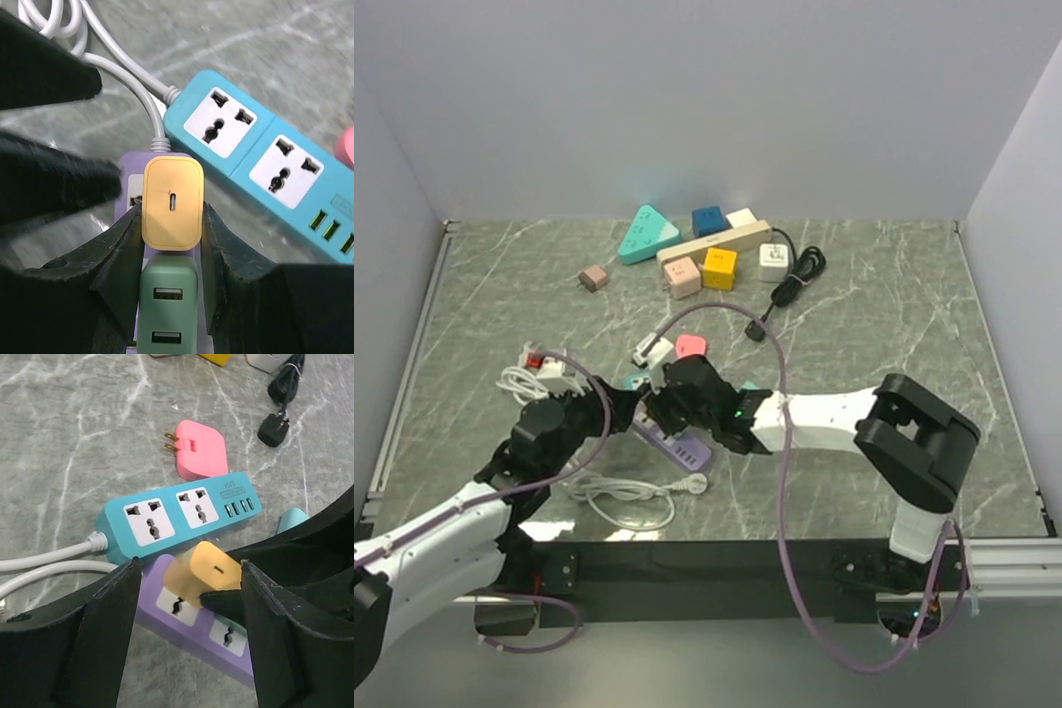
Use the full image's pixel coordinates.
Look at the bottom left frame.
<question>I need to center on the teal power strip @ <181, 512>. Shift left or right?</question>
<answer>Hmm, left.</answer>
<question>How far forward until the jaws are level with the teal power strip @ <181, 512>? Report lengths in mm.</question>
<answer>That'd be 86 mm.</answer>
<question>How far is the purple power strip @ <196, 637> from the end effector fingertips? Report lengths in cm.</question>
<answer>Something like 8.2 cm.</answer>
